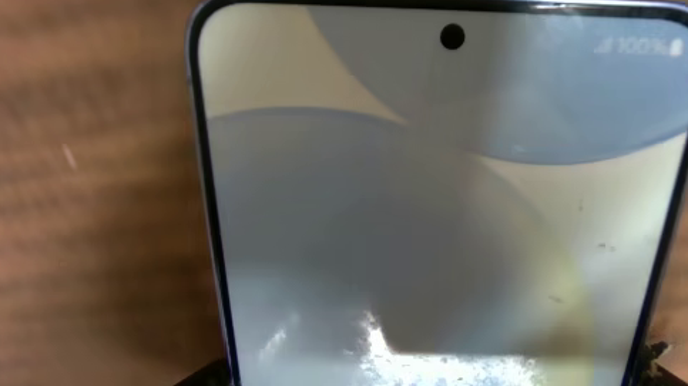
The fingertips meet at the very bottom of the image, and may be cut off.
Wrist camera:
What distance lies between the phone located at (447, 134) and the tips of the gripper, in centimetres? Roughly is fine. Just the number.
5
